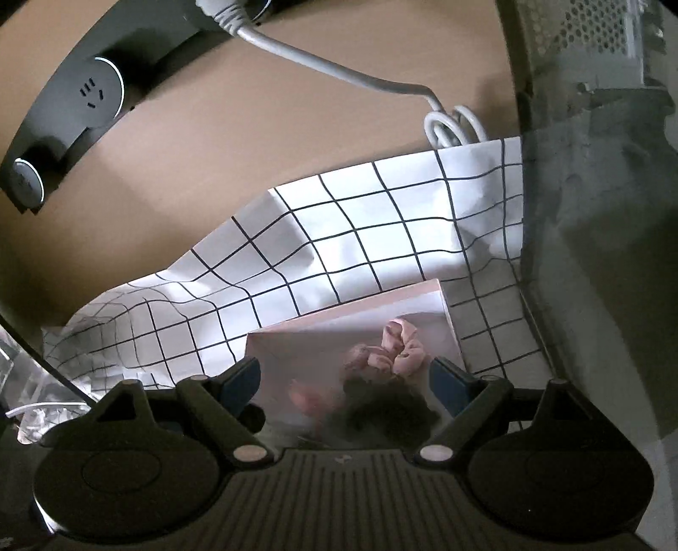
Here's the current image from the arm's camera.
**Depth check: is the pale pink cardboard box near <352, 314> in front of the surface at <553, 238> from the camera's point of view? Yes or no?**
no

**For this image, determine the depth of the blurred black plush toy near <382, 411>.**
10.3 inches

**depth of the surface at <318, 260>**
12.4 inches

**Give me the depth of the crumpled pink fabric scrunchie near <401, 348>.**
11.0 inches

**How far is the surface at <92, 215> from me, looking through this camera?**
10.2 inches

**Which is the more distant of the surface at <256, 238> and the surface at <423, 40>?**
the surface at <256, 238>

